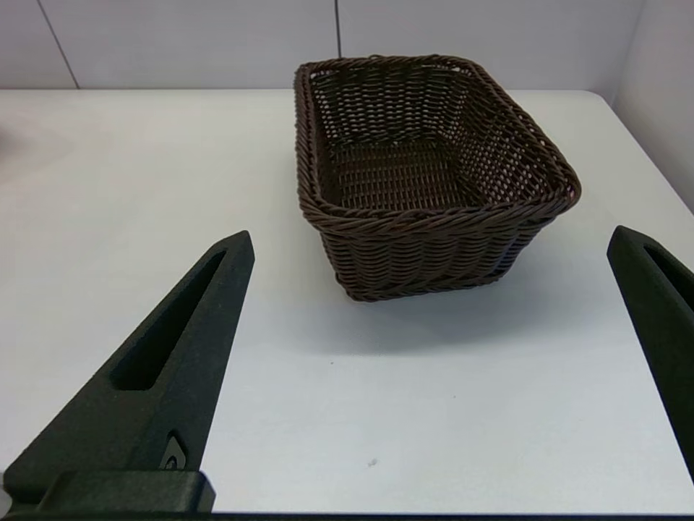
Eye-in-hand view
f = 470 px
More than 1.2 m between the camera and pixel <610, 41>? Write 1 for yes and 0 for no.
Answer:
0
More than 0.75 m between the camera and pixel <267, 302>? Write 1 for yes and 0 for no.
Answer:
0
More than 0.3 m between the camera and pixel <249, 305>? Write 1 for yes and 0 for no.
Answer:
1
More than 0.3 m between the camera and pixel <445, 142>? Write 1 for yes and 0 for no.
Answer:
1
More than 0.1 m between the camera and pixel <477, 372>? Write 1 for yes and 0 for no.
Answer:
1
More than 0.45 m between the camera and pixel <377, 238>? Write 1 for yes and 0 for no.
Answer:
0
